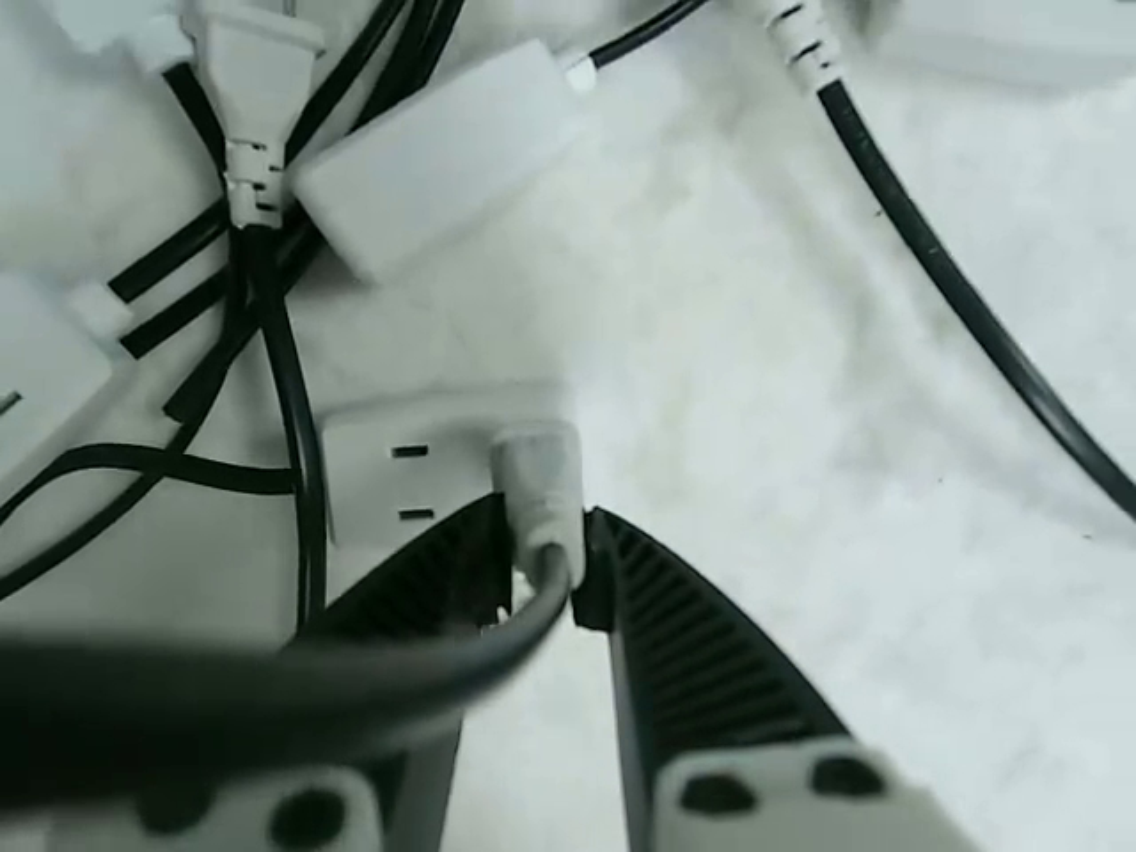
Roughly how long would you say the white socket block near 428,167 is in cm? I'd say 4.8 centimeters.
